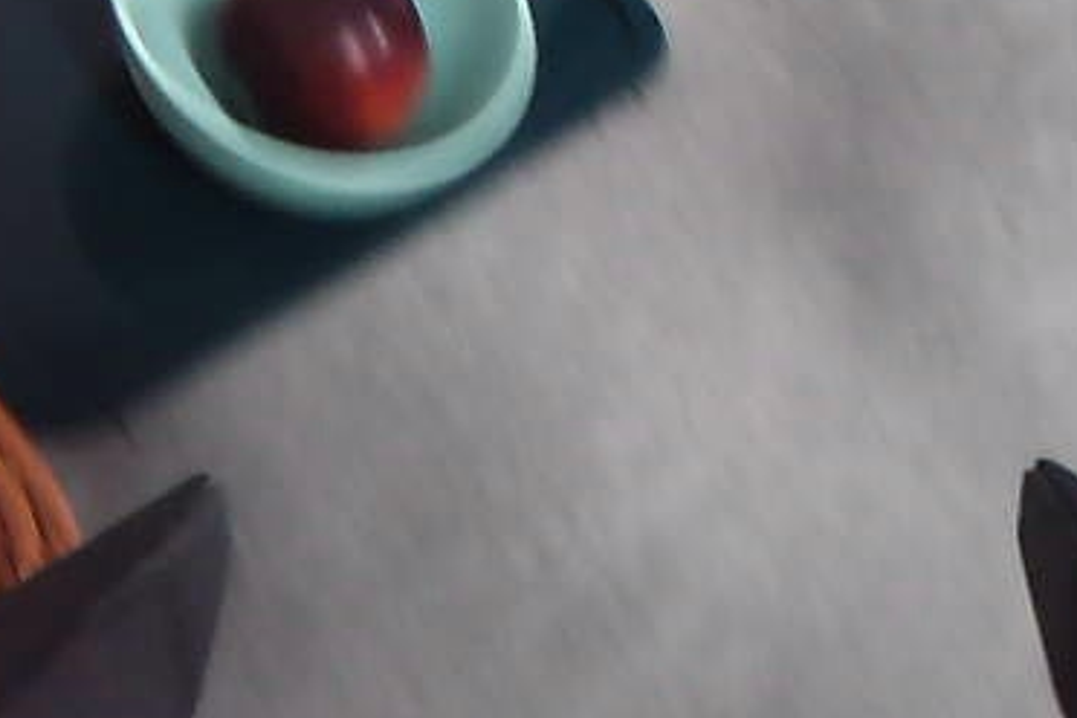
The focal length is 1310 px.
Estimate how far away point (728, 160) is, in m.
0.490
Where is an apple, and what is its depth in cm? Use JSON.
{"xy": [322, 21], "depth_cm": 37.4}
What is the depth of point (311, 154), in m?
0.386
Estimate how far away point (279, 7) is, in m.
0.376
